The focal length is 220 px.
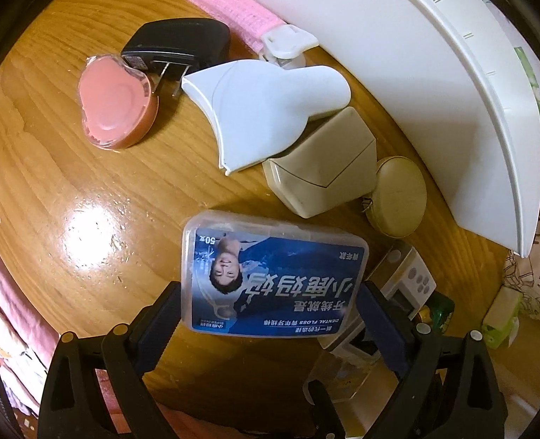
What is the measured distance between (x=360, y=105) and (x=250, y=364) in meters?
0.199

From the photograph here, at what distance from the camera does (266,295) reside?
9.5cm

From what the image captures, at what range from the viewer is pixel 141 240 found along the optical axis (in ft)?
0.358

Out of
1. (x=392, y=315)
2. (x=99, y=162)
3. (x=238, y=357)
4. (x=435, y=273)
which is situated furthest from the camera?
(x=435, y=273)

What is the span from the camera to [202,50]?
0.079 metres

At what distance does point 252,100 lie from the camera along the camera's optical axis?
88 millimetres

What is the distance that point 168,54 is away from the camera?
7.6 centimetres

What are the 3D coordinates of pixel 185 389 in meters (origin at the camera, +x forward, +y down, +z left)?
(0.132, 0.146, 0.073)

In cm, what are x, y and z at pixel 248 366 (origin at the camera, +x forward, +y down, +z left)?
(13.7, 11.2, 1.6)

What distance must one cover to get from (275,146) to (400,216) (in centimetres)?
9.4

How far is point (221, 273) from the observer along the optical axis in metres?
0.090

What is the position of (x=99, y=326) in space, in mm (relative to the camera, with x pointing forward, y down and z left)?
(111, 80, 130)

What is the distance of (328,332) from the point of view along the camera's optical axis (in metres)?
0.104

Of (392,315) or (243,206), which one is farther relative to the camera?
(243,206)

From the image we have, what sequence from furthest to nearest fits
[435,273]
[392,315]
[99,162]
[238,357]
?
1. [435,273]
2. [238,357]
3. [99,162]
4. [392,315]

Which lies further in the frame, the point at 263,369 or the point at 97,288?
the point at 263,369

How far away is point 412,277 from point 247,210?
0.393ft

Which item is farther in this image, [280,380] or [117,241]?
[280,380]

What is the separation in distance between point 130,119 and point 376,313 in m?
0.151

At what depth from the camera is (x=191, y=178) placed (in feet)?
0.358

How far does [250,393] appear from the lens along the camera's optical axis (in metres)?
0.144

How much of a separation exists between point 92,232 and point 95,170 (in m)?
0.039
